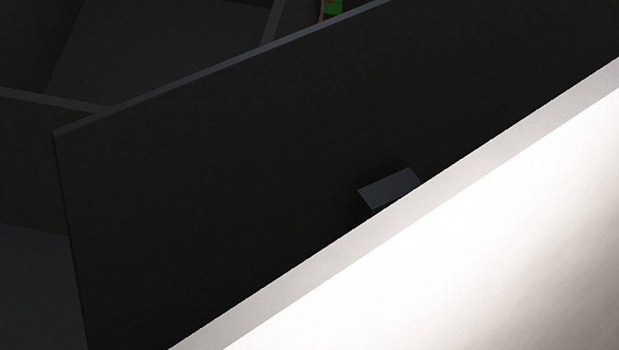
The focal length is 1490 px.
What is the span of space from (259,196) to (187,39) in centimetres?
60.0

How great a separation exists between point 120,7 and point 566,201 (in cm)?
89.6

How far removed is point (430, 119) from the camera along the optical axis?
4.304ft

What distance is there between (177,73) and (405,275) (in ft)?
2.78

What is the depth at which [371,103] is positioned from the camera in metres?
1.25

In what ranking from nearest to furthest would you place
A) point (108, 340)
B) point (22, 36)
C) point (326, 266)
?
point (326, 266)
point (108, 340)
point (22, 36)

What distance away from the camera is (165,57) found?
1799mm

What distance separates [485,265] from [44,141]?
0.60m

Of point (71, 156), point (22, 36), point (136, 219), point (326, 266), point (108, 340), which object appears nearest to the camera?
point (326, 266)

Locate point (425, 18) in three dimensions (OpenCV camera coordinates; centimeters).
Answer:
(9.3, -12.6, 120.0)

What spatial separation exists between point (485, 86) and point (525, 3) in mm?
94

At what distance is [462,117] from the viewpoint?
1.34m

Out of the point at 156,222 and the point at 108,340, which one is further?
the point at 108,340

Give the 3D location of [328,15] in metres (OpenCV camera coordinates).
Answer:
(0.022, -0.192, 1.802)

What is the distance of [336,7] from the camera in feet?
5.87

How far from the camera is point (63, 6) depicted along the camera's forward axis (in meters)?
1.77

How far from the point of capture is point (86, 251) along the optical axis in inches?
46.64

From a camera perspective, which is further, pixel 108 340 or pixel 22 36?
pixel 22 36

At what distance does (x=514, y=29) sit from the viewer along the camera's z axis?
50.40 inches

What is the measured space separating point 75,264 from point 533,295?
0.36 meters

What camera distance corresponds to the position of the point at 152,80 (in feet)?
5.82

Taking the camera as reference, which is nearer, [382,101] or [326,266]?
[326,266]

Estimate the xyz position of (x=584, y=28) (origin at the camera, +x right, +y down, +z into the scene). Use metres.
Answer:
(0.246, -0.131, 1.339)
